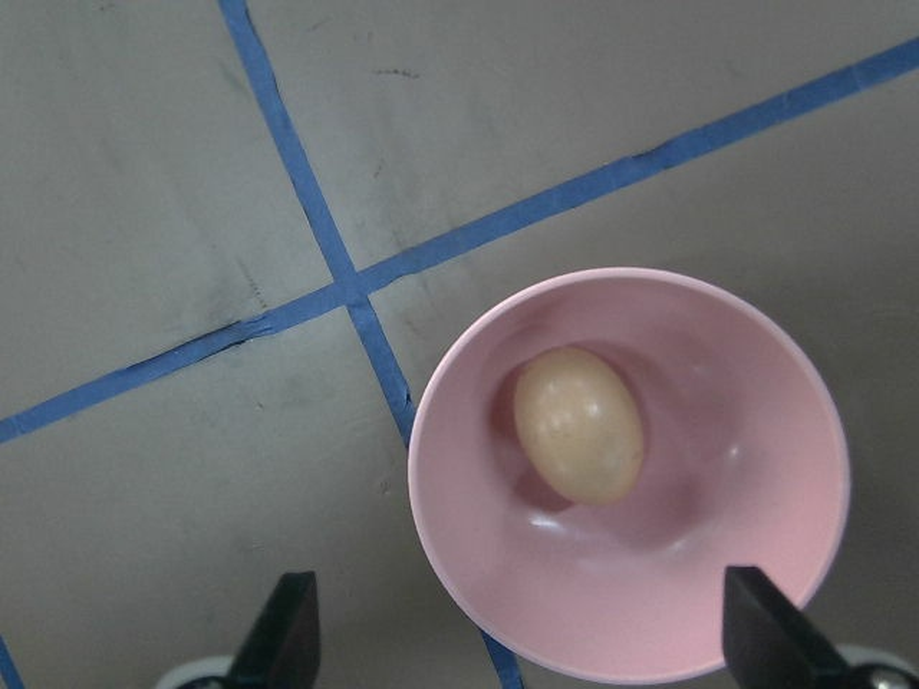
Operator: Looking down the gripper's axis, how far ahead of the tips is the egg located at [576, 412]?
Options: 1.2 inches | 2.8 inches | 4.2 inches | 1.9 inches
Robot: 2.8 inches
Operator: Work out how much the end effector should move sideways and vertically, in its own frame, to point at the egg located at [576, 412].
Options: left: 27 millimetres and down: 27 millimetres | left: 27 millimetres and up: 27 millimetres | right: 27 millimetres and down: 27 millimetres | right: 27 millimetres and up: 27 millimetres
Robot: right: 27 millimetres and up: 27 millimetres
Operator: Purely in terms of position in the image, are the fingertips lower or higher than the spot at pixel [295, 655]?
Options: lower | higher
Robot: higher
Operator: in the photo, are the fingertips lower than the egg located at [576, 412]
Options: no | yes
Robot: yes
